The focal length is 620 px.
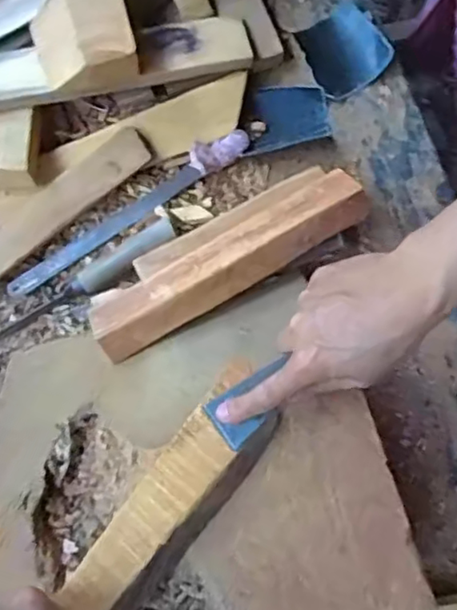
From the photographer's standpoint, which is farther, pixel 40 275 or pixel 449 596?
pixel 40 275

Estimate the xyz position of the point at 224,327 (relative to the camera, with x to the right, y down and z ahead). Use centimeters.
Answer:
(-0.4, 2.0, 60.0)

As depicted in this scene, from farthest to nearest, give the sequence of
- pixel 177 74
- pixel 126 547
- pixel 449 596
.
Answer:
pixel 177 74, pixel 449 596, pixel 126 547

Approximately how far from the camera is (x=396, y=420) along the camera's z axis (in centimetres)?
64.0

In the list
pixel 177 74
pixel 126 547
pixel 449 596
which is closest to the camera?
pixel 126 547

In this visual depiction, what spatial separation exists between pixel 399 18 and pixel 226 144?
0.94m

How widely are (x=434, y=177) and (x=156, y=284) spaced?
331mm

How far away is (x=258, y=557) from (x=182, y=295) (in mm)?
233

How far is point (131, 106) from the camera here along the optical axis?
692 millimetres

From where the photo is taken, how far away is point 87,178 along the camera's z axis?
65.8cm

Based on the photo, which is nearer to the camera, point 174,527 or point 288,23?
point 174,527

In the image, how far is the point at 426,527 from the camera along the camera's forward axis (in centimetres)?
62.5

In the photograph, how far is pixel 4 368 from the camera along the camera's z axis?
67.0cm

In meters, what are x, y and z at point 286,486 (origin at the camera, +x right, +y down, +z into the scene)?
(0.043, 0.134, 0.474)

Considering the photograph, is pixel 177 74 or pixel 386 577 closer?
pixel 386 577

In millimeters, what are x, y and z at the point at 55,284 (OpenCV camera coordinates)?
(-188, -23, 671)

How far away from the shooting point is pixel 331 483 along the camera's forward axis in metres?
0.47

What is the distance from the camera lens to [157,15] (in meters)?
0.70

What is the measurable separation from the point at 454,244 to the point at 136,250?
380mm

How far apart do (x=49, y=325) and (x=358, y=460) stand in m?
0.36

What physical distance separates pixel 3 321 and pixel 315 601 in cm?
42.0

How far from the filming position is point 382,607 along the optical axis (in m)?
0.46

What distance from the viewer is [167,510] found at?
1.509 ft
